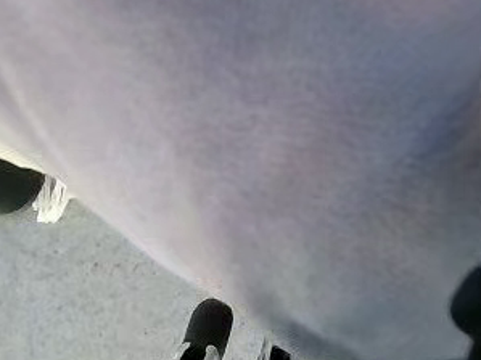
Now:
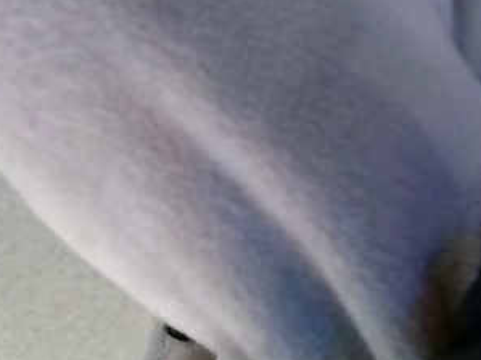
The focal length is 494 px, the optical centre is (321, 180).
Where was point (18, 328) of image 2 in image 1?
out of view
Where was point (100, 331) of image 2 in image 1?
out of view
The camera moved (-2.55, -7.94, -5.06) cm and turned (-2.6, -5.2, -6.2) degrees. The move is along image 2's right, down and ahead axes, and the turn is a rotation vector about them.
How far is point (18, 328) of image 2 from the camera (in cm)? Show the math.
Match in image 1: out of view, so can't triangulate
Depth ~ 41.9 cm
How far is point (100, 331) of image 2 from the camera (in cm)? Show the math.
Match in image 1: out of view, so can't triangulate
Depth ~ 43.6 cm
